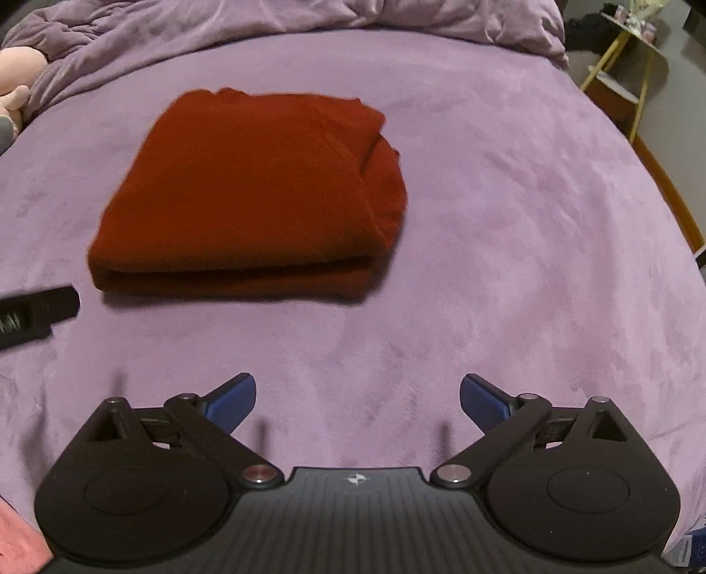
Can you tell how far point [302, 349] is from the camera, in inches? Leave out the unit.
7.9

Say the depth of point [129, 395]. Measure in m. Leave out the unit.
0.177

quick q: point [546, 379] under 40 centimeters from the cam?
Yep.

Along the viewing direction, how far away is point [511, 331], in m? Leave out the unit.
0.205

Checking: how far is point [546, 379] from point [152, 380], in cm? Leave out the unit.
26.0

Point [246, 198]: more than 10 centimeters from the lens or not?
Yep.

